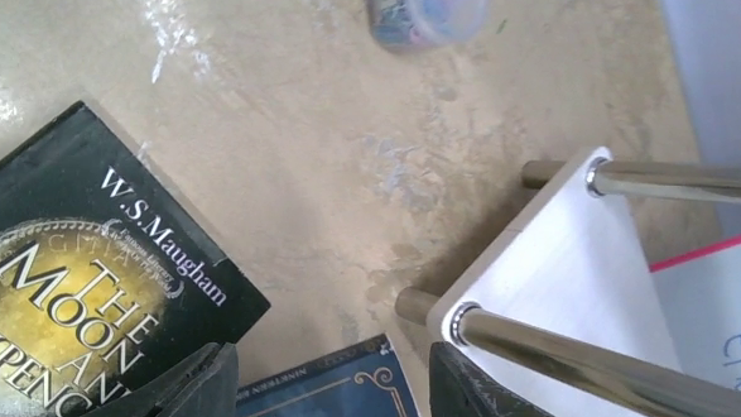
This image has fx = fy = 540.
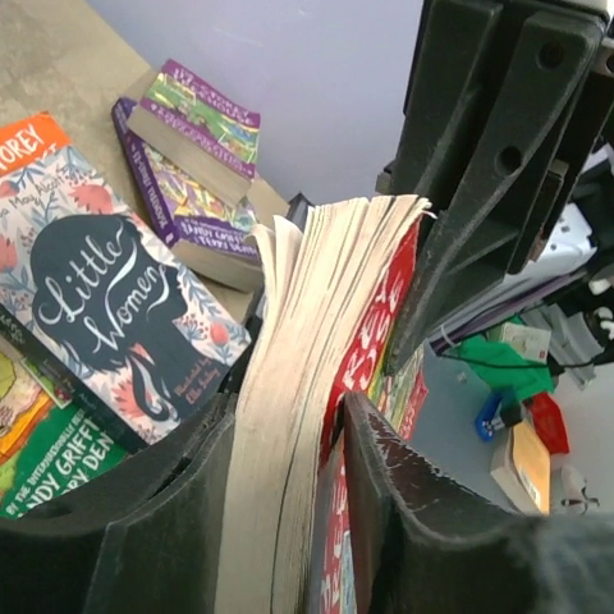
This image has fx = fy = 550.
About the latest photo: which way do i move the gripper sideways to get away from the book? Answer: right
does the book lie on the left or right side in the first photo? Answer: left
